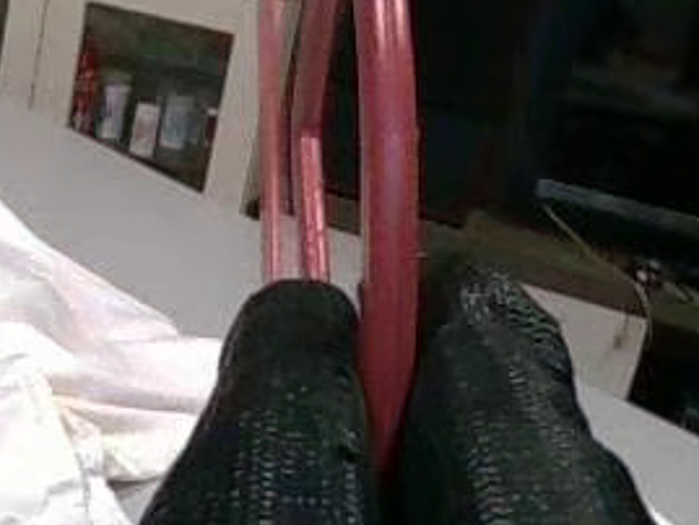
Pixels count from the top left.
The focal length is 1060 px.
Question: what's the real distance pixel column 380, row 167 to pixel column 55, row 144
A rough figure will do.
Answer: around 988 mm

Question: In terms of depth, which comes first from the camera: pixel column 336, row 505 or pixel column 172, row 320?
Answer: pixel column 336, row 505

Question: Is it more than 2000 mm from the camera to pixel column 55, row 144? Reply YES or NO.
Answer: NO

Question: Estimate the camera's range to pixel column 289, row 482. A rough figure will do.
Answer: around 63 mm

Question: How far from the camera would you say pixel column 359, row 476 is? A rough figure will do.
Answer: around 66 mm

